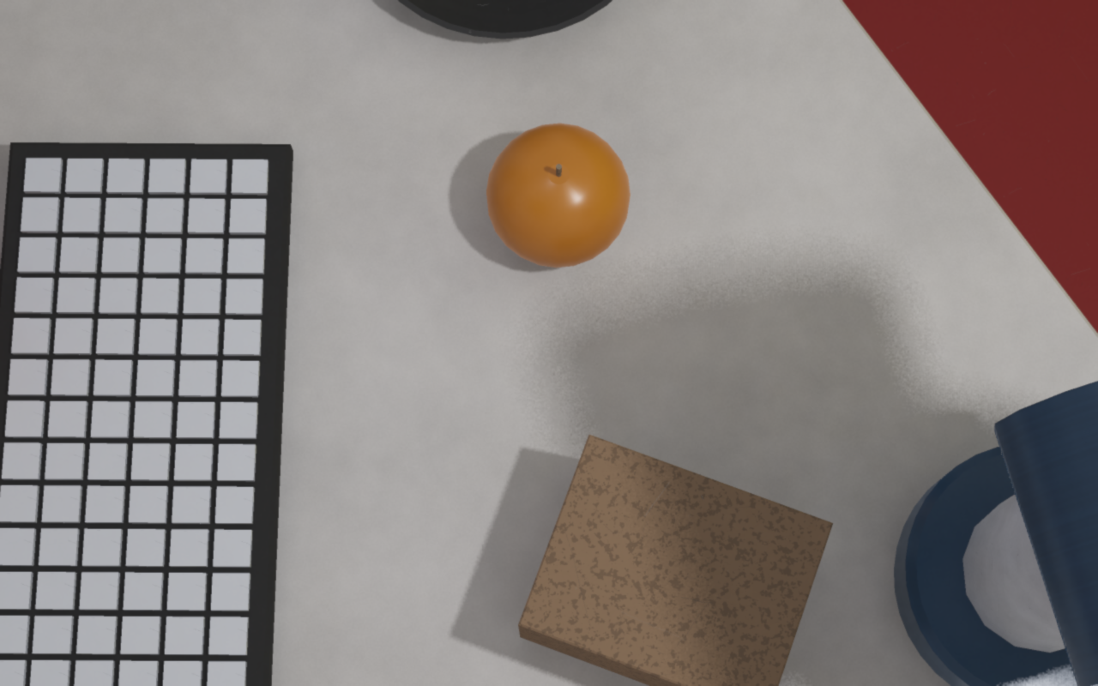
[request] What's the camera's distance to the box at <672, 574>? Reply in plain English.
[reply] 758 mm.
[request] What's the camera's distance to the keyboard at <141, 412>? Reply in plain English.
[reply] 822 mm.
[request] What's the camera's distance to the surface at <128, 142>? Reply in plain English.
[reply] 870 mm.
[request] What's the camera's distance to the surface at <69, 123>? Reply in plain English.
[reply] 872 mm.
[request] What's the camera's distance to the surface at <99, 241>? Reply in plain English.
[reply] 844 mm.
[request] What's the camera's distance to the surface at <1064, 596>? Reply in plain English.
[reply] 623 mm.
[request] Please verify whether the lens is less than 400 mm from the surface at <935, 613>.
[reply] No
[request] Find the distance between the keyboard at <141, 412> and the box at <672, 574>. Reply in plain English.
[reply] I get 249 mm.
